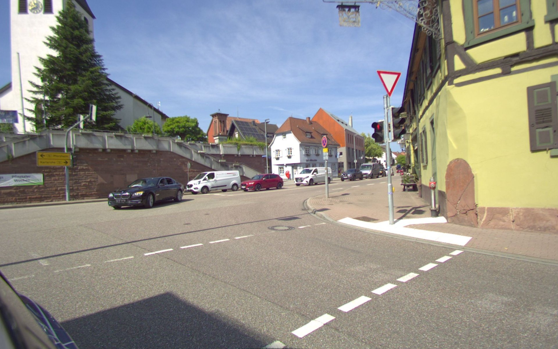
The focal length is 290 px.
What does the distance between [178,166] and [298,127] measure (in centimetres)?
2493

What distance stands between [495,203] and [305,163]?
128 feet

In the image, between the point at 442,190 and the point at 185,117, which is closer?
the point at 442,190

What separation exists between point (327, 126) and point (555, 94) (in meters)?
55.1

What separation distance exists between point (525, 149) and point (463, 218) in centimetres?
206

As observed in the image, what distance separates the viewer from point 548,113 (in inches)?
241

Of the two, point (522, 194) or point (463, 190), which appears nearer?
point (522, 194)

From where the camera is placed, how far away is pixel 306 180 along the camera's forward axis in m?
29.7

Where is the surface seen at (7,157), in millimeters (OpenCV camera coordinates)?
(-18366, -1056, 19906)

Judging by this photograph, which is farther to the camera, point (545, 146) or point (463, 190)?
point (463, 190)

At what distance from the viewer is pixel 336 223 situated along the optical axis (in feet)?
30.4

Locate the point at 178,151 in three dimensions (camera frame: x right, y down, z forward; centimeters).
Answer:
(-957, -211, 2866)

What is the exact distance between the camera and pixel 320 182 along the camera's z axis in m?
31.2

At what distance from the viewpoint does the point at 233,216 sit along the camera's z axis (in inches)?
432

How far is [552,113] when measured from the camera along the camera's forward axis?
19.9 ft

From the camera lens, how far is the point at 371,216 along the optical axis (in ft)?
32.3

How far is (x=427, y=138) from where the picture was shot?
42.7 ft

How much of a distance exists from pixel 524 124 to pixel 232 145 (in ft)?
105

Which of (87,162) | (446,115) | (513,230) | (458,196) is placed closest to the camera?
(513,230)

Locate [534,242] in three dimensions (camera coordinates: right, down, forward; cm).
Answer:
(523, 135, 585)

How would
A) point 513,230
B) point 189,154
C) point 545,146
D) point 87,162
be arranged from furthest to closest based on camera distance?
1. point 189,154
2. point 87,162
3. point 513,230
4. point 545,146

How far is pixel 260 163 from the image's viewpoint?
131 ft

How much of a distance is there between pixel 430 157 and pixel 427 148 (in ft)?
5.76
